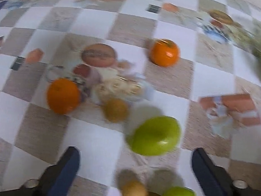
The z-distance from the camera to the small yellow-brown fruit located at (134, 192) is 0.148 m.
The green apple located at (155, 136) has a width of 0.037 m.
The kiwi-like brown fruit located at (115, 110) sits 0.179 m from the camera.
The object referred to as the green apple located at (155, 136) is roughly 0.054 m long.
